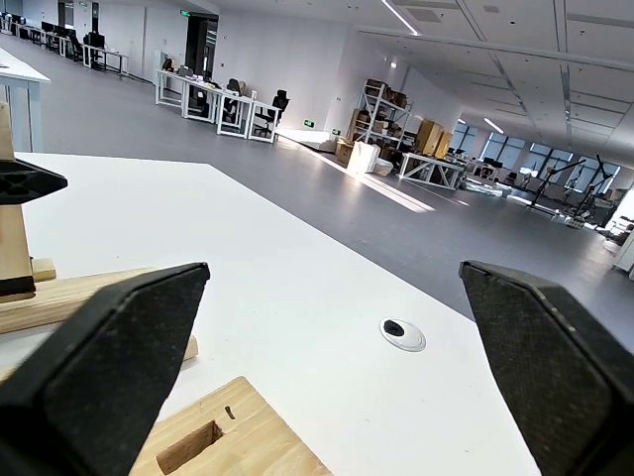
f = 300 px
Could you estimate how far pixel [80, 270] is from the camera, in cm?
31.4cm
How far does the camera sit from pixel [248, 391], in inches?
7.9in
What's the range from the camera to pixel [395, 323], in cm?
38.2cm
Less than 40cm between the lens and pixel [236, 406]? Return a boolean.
True
